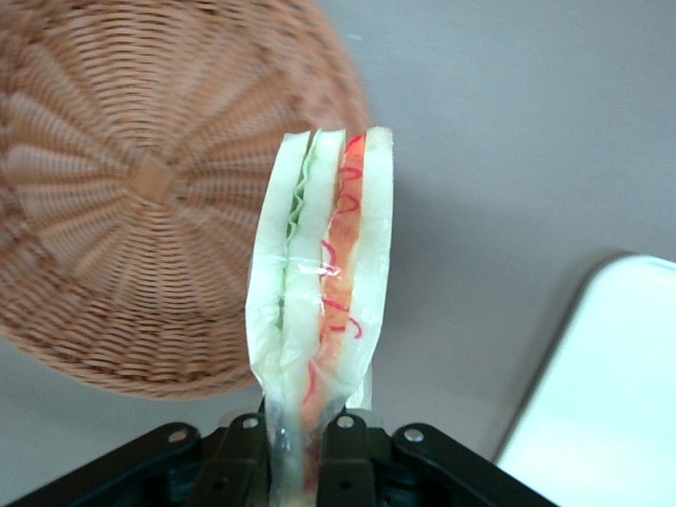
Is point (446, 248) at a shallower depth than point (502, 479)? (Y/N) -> N
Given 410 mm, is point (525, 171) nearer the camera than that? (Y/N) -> Y
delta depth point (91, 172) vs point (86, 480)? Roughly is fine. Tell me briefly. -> Approximately 186 mm.
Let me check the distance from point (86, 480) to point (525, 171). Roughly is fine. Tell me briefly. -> It's about 281 mm.
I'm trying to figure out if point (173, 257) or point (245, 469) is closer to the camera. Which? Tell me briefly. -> I'd say point (245, 469).
